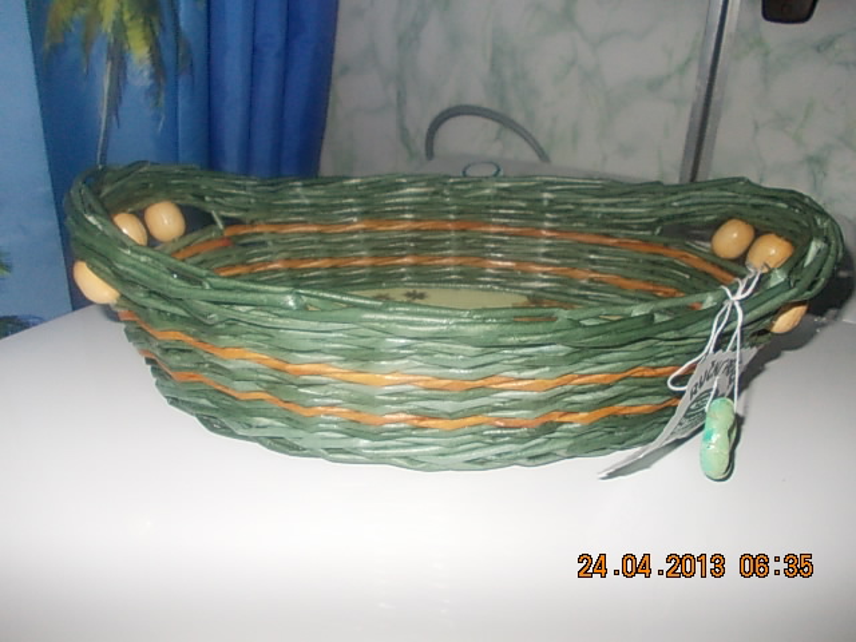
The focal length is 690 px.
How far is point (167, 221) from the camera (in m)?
0.342
